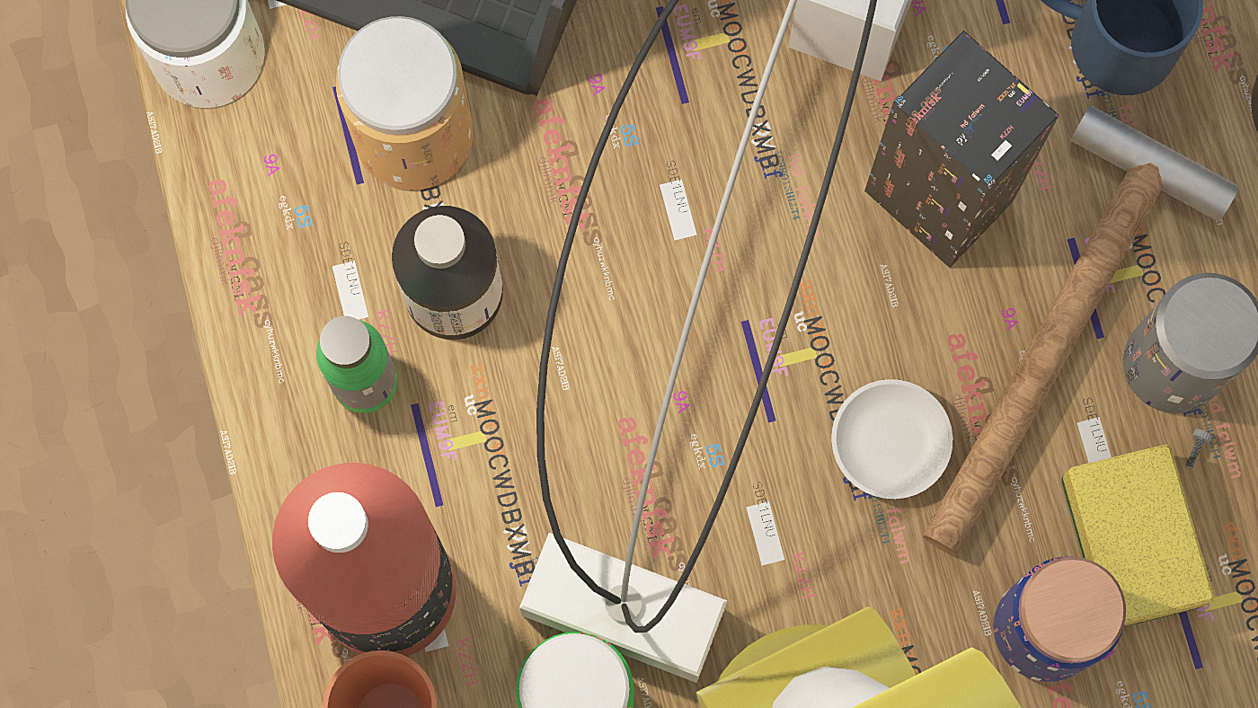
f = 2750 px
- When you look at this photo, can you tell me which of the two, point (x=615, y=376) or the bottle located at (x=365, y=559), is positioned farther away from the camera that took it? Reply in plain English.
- That would be point (x=615, y=376).
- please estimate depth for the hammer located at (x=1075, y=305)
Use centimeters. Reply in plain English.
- Around 177cm.
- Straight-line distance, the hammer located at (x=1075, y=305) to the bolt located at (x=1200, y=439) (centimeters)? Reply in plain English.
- About 12cm.
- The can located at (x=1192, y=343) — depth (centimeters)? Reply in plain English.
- Roughly 166cm.
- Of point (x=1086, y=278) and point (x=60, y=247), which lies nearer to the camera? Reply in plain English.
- It's point (x=1086, y=278).
